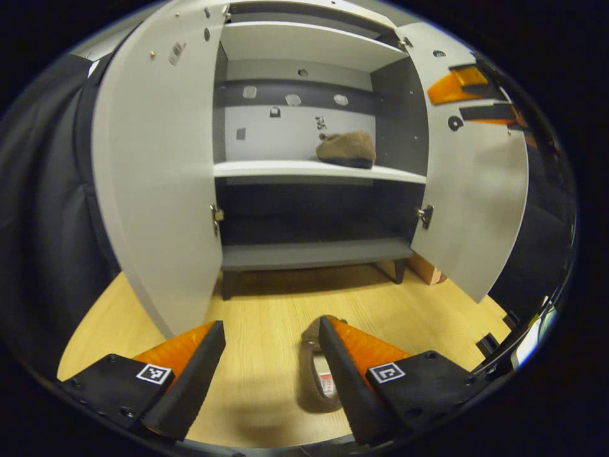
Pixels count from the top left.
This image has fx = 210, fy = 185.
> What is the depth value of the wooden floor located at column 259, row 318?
Roughly 0.409 meters.
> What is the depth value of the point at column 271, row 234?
Roughly 0.543 meters.
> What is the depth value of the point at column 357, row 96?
Roughly 0.617 meters.
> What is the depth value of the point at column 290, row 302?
Roughly 0.472 meters.
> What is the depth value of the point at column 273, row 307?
Roughly 0.449 meters.
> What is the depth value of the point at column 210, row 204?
Roughly 0.353 meters.
